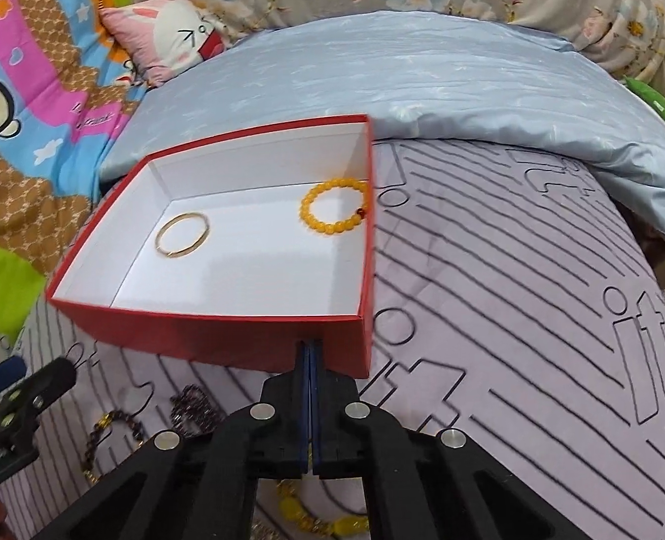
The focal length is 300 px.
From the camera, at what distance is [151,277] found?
23.3cm

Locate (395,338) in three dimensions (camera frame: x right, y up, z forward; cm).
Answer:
(3.7, -4.0, 17.3)

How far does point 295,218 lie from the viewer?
0.250 metres

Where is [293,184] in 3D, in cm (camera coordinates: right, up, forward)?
(-3.6, 8.2, 28.0)

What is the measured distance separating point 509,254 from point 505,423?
4.64 inches

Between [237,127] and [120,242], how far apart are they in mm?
183

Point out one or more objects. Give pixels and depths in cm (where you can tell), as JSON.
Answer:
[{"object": "box", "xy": [209, 333], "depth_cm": 13.3}, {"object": "yellow bracelet", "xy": [319, 523]}]

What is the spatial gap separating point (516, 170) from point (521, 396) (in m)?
0.218

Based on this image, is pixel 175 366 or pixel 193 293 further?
pixel 193 293

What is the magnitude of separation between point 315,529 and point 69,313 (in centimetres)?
20.7

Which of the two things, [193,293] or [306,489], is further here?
[193,293]

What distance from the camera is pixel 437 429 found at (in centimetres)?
13.6

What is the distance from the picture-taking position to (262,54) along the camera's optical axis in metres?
0.594

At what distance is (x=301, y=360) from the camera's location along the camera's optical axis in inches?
4.08

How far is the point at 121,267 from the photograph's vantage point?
23.4cm

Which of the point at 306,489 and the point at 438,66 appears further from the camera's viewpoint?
the point at 438,66

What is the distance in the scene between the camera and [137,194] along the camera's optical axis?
0.834 ft

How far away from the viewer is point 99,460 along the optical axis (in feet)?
0.442
